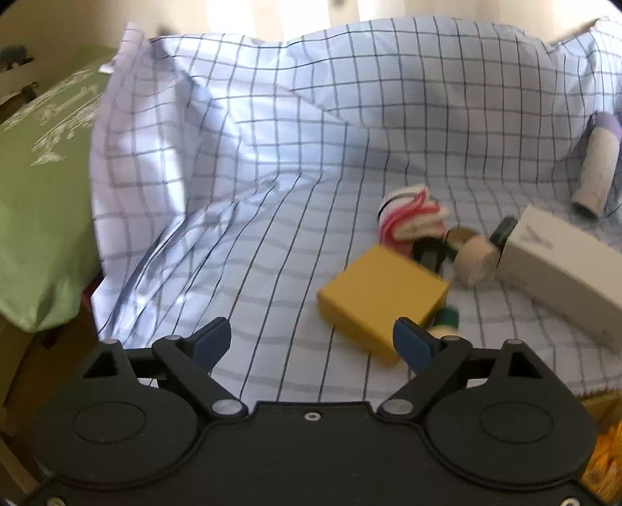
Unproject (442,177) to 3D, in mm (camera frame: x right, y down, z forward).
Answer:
(209, -124, 430)

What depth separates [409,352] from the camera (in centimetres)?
11.2

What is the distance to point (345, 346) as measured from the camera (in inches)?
9.24

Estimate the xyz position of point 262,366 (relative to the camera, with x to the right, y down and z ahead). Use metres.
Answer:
(-0.044, 0.096, 0.233)

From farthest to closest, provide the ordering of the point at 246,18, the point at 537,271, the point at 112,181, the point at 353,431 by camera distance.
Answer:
the point at 246,18 → the point at 112,181 → the point at 537,271 → the point at 353,431

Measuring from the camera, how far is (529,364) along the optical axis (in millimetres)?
66

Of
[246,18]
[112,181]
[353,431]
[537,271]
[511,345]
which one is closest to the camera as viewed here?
[353,431]

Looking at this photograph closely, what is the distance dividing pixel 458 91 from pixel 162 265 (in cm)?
46.8

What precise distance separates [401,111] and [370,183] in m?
0.124

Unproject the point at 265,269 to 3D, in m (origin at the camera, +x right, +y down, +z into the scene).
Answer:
(-0.052, 0.017, 0.309)

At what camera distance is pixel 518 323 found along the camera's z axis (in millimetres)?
219

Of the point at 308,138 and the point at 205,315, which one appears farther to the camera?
the point at 308,138

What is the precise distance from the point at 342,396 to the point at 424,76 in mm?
422

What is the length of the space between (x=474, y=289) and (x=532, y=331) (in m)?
0.076

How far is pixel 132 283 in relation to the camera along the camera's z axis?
266mm

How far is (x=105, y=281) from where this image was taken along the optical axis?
0.720 feet

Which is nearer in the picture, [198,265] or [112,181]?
[112,181]

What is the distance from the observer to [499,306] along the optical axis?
0.240 m

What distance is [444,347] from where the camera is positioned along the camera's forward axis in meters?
0.091

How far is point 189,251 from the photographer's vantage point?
1.052ft

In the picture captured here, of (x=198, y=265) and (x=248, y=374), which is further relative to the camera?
(x=198, y=265)

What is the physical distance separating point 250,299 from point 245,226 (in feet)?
0.394

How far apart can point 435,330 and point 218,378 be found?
0.185m
